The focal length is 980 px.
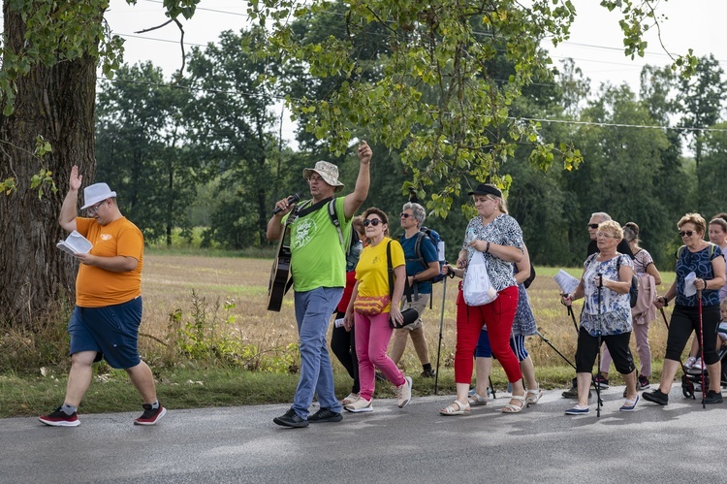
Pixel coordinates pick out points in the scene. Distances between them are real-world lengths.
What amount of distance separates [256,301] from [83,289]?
1728 centimetres

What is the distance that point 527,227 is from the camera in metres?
64.3

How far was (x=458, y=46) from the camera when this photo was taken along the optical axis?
1050 centimetres

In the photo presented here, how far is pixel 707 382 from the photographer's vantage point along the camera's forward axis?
1023cm

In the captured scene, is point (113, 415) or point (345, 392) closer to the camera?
point (113, 415)

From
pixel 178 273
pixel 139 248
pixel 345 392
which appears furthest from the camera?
pixel 178 273

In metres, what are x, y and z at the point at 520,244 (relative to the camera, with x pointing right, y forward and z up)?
(1.36, 8.57, -0.03)

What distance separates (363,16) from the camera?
9617 mm

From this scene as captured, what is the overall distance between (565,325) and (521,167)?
41888 mm

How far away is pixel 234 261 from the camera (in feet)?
187

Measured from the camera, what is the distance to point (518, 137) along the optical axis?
1124cm

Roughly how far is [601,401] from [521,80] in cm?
415

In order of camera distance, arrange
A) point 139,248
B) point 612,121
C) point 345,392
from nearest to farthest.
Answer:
point 139,248, point 345,392, point 612,121

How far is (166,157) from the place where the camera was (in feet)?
238

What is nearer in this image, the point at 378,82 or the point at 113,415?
the point at 113,415

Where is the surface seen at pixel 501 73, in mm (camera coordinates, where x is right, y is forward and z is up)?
(8590, 61156, 10489)

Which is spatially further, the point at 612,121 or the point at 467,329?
the point at 612,121

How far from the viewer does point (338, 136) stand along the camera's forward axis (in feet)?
35.3

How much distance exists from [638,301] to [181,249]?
5973 centimetres

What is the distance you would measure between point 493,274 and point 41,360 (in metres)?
4.61

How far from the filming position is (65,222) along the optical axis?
770 cm

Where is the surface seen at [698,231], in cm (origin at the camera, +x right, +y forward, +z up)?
(329, 967, 10)

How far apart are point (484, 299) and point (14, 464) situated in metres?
4.06
